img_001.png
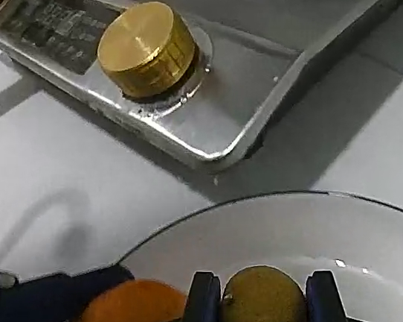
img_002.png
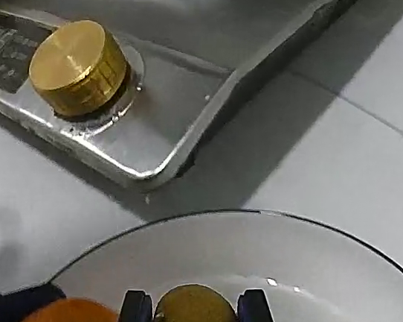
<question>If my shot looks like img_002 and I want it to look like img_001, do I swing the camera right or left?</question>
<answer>Left.</answer>
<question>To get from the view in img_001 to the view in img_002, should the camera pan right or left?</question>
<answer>Right.</answer>
